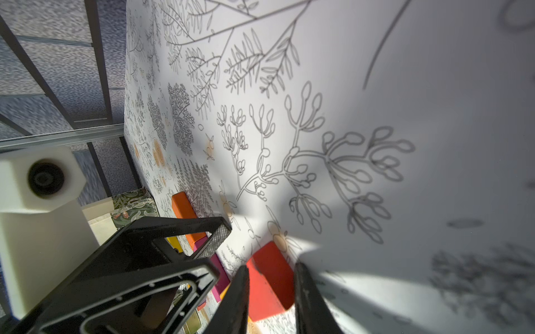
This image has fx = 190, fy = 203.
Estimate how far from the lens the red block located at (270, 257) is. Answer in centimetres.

10.0 centimeters

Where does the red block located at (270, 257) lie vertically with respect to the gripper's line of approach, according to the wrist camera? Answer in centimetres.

0.3 centimeters up

